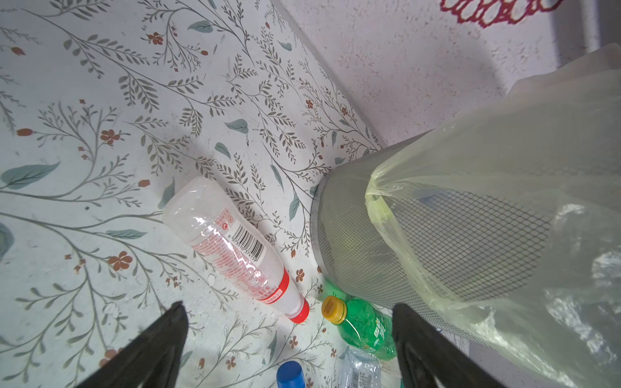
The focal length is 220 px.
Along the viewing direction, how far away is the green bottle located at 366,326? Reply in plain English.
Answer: The green bottle located at 366,326 sits about 11.8in away.
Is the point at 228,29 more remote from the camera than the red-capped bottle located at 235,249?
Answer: yep
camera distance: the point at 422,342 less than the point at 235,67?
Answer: yep
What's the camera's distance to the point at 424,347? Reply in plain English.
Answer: That's 3.0in.
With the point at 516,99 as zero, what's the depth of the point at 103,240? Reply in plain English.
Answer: by 1.1in
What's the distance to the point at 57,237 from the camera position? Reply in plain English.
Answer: The depth is 6.7in.
